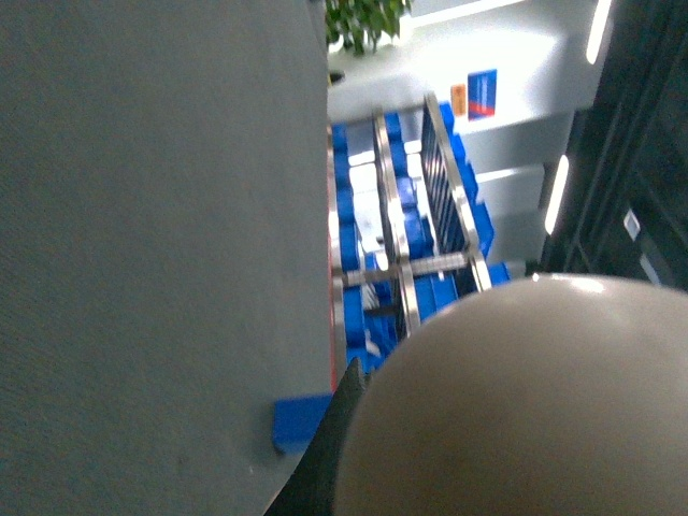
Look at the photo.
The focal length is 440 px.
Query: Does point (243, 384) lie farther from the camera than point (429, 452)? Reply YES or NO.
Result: YES
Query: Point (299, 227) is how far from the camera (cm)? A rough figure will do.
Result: 75 cm
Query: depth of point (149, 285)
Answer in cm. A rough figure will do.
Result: 30 cm
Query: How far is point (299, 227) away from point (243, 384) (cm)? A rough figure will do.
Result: 38 cm
